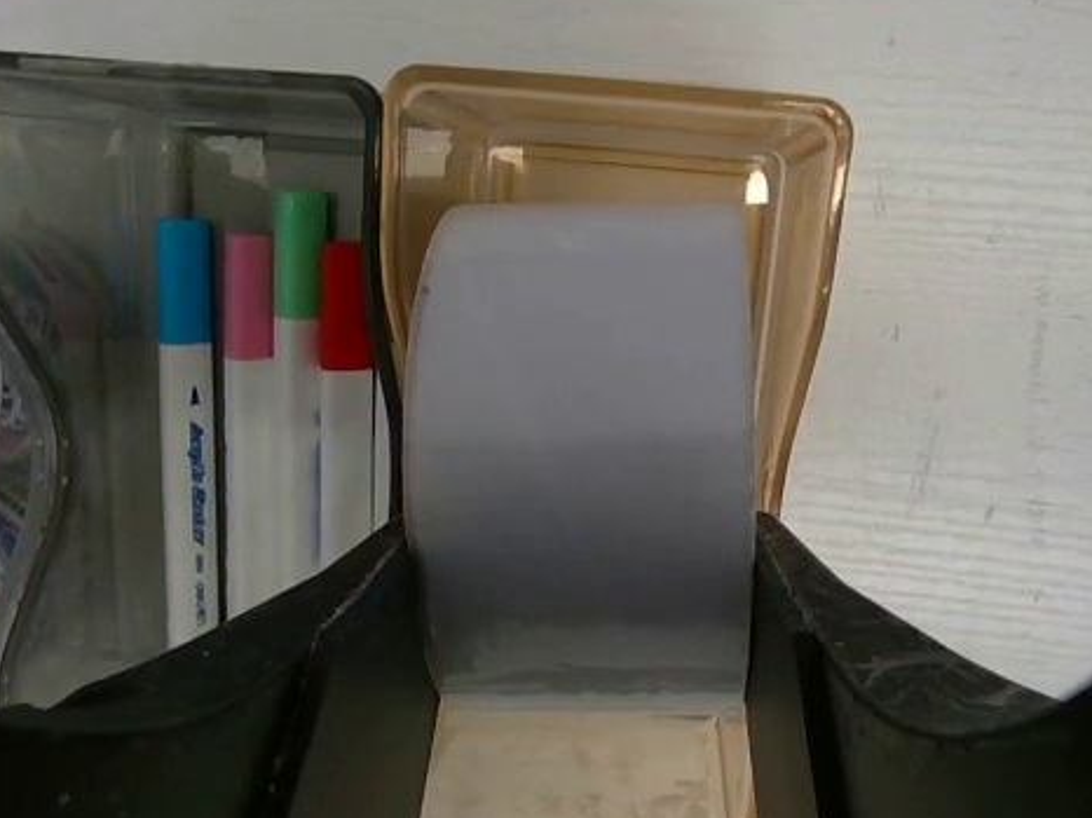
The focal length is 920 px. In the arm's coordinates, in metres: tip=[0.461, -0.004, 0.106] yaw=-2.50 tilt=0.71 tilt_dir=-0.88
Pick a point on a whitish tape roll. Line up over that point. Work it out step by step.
Whitish tape roll: at (575, 418)
Going straight down, the gripper lands at: (596, 529)
Error right in the picture ≈ -0.001 m
Error up in the picture ≈ 0.022 m
Picture right, in the arm's axes = (cos(yaw), sin(yaw)) = (cos(-2.50), sin(-2.50)) = (-0.801, -0.598)
Picture up, in the arm's axes = (-sin(yaw), cos(yaw)) = (0.598, -0.801)
Move = error right * picture right + error up * picture up = -0.001 * (-0.801, -0.598) + 0.022 * (0.598, -0.801) = (0.014, -0.017) m
New position = tip + move = (0.461, -0.004) + (0.014, -0.017) = (0.475, -0.021) m
Distance to move = sqrt(0.014^2 + (-0.017)^2) = 0.022 m
Lined up before the move (within 0.02 m)? 0.022 >= 0.02, so no
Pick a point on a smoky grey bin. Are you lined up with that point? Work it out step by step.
Smoky grey bin: at (41, 113)
Going straight down, the gripper lands at: (596, 529)
Error right in the picture ≈ -0.111 m
Error up in the picture ≈ 0.070 m
Picture right, in the arm's axes = (cos(yaw), sin(yaw)) = (cos(-2.50), sin(-2.50)) = (-0.801, -0.598)
Picture up, in the arm's axes = (-sin(yaw), cos(yaw)) = (0.598, -0.801)
Move = error right * picture right + error up * picture up = -0.111 * (-0.801, -0.598) + 0.070 * (0.598, -0.801) = (0.131, 0.010) m
New position = tip + move = (0.461, -0.004) + (0.131, 0.010) = (0.592, 0.006) m
Distance to move = sqrt(0.131^2 + 0.010^2) = 0.131 m
Lined up (within 0.02 m)? 0.131 >= 0.02, so no
